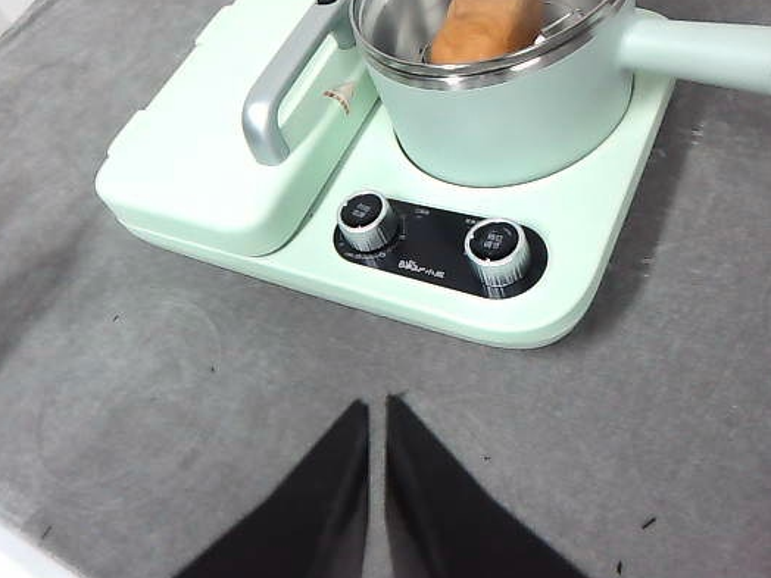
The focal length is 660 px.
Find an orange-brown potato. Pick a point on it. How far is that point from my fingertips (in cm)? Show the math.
Where the fingertips would meet: pixel (379, 421), depth: about 12.3 cm
Orange-brown potato: pixel (498, 8), depth: about 36.1 cm
Forward = object depth - fingertip depth = 36.1 - 12.3 = 23.8 cm
Right of the fingertips: about 6.6 cm
Down from the fingertips: about -16.8 cm
Total distance = sqrt(forward^2 + right^2 + down^2) = sqrt(23.8^2 + 6.6^2 + (-16.8)^2) = 29.9 cm
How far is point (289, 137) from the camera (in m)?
0.426
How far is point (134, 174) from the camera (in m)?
0.467
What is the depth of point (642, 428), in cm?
35.0
